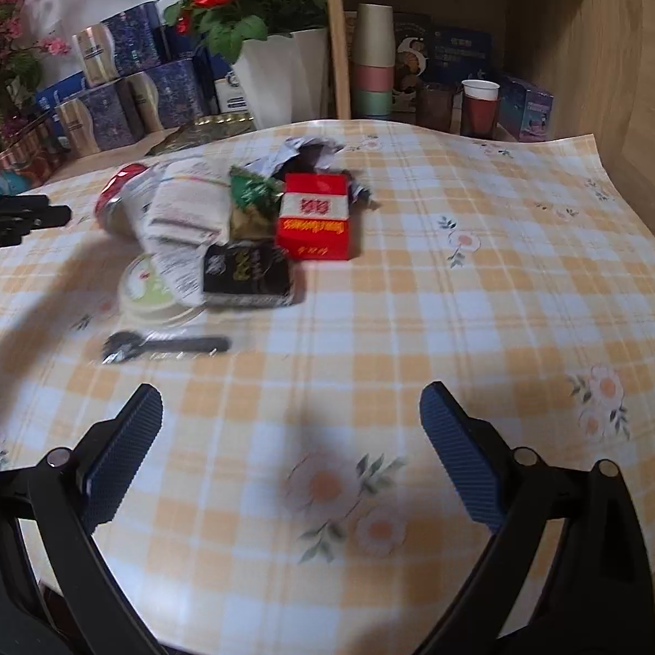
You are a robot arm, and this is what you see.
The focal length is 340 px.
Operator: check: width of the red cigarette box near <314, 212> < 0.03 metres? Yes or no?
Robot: no
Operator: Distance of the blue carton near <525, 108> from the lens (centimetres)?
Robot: 44.7 centimetres
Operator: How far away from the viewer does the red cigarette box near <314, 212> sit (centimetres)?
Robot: 27.4 centimetres
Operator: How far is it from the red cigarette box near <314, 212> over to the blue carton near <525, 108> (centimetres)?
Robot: 53.2 centimetres
